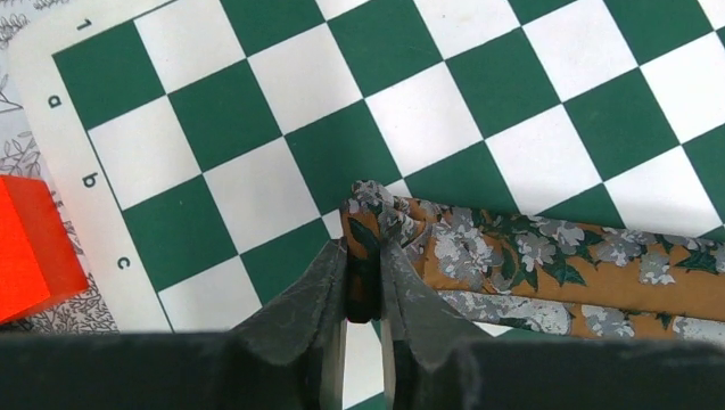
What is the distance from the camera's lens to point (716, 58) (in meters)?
0.202

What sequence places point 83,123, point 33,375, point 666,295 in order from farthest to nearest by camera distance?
point 83,123, point 666,295, point 33,375

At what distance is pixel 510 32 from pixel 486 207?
7.6 cm

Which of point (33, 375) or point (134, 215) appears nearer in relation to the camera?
point (33, 375)

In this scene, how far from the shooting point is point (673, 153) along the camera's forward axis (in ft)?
0.658

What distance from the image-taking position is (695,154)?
20.0cm

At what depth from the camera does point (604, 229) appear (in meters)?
0.189

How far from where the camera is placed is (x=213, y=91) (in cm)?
20.5

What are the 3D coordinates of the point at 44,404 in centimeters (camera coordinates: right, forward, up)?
(-2.0, 3.2, -1.3)

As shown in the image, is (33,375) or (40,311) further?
(40,311)

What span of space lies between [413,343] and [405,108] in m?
0.143

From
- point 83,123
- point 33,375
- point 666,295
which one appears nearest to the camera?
point 33,375

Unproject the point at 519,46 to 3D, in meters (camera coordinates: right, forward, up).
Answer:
(0.067, 0.204, 0.067)

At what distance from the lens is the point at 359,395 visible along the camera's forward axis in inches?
7.77

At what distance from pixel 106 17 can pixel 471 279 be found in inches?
7.37

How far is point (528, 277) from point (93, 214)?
176 millimetres

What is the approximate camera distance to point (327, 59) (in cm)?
20.5

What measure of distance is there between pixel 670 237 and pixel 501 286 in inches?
2.75

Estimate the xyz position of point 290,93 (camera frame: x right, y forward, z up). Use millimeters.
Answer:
(-30, 204, 47)

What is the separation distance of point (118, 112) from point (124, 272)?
6.7cm

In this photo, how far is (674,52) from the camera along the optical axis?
7.98 inches

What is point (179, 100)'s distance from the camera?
0.673 feet

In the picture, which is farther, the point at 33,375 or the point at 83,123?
the point at 83,123
